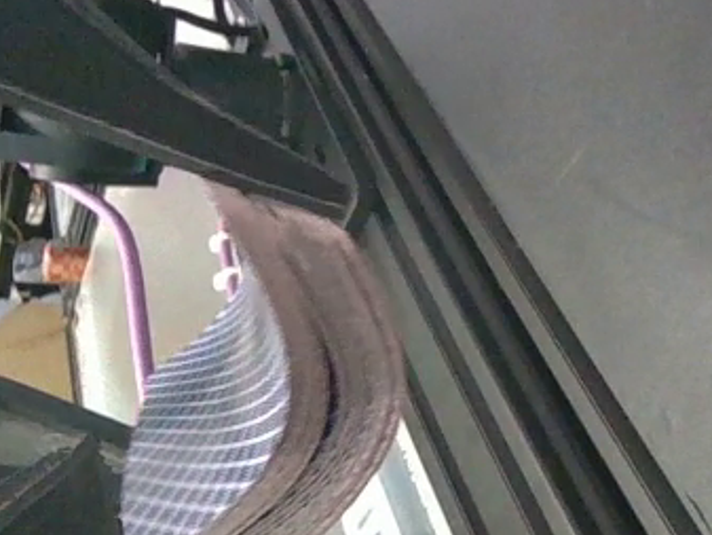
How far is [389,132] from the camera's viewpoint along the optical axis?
369mm

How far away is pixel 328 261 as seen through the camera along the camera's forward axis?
109mm

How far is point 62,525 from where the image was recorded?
0.09 metres

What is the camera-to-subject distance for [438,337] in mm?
328

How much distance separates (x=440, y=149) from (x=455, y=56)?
0.04 m

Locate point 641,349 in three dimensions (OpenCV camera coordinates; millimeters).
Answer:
(84, 24, 238)

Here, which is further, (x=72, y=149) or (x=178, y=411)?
(x=72, y=149)

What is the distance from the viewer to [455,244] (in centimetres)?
32.7

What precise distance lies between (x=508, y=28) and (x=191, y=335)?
363 millimetres

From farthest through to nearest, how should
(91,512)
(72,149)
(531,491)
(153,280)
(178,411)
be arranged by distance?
(153,280) → (72,149) → (531,491) → (178,411) → (91,512)

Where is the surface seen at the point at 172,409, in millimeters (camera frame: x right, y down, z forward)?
(-30, 23, 142)

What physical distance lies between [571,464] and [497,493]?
3.7cm

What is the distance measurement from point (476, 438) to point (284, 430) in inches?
8.16

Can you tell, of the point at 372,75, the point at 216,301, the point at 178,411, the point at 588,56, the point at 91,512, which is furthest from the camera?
the point at 216,301

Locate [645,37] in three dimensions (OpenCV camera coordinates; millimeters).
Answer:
(87, -69, 237)

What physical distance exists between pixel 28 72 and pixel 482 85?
8.83 inches

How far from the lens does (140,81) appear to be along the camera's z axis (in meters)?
0.12

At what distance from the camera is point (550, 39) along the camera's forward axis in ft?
0.90

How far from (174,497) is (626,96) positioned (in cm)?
18.4

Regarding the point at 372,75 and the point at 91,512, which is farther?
the point at 372,75

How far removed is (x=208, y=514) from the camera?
0.364 feet

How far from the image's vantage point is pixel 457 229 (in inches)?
12.92

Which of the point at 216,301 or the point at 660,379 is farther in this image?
the point at 216,301
